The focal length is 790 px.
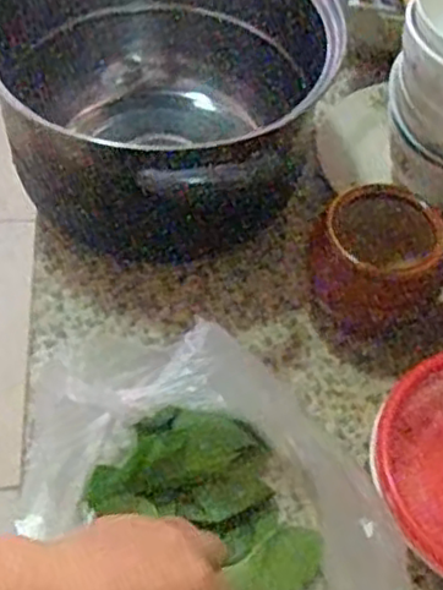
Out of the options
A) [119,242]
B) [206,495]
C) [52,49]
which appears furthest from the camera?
[52,49]

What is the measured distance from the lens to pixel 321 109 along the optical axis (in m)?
0.808

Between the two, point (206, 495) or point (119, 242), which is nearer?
point (206, 495)

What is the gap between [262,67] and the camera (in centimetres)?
77.7

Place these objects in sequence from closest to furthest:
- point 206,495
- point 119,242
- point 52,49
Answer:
point 206,495
point 119,242
point 52,49

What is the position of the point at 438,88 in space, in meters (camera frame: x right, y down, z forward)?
(0.162, -0.153, 0.598)

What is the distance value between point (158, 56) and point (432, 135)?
281 millimetres

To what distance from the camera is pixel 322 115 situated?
2.645 ft

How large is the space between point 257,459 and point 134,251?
21.5 centimetres

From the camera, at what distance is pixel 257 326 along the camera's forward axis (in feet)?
2.151

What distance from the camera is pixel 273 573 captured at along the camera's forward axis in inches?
21.10

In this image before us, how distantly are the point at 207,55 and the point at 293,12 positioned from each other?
3.56 inches

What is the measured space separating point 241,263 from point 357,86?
10.74 inches

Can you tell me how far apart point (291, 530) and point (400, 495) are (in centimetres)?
8.0

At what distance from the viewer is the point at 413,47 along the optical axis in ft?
1.960

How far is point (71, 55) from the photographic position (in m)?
0.759

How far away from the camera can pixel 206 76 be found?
2.568ft

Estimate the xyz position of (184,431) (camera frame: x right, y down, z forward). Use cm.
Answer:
(-2.7, 9.7, 55.9)

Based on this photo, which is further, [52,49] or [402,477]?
[52,49]

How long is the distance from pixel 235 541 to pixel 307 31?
47.4 cm

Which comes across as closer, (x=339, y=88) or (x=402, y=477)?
(x=402, y=477)

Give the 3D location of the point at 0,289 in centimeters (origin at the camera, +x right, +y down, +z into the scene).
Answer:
(-49.6, -1.2, 176.4)
